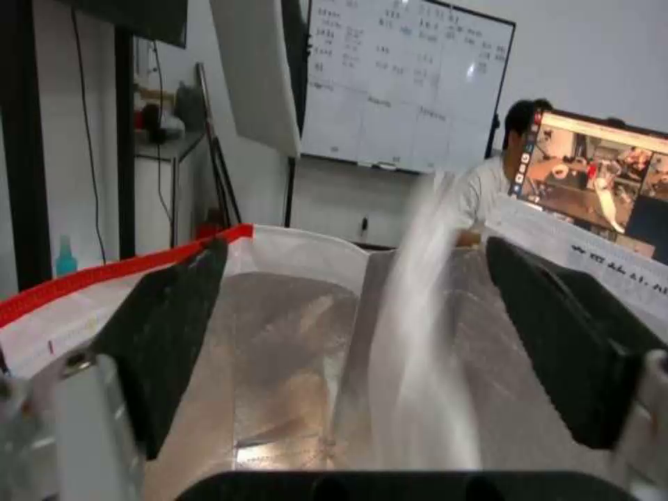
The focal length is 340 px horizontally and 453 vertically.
The segment joining pixel (152, 287) and the foil-lined bag at (278, 333) has a length of 207mm.
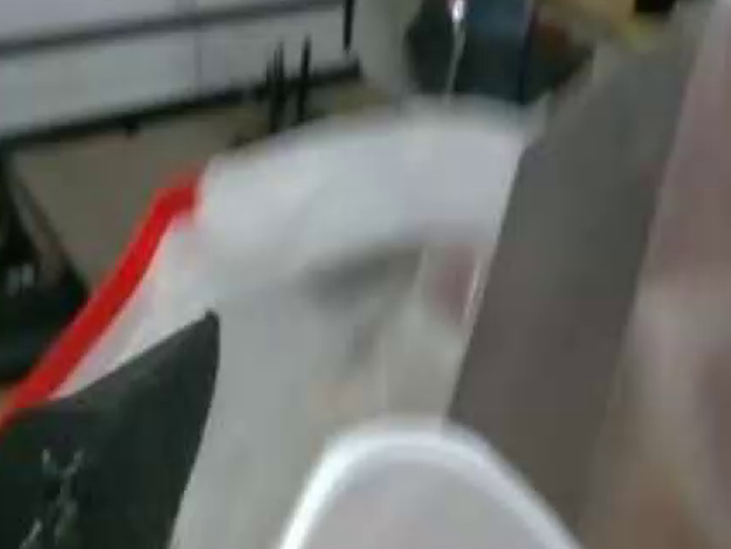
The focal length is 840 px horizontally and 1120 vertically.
The segment joining pixel (54, 76) and pixel (592, 7) has a length of 1936mm.
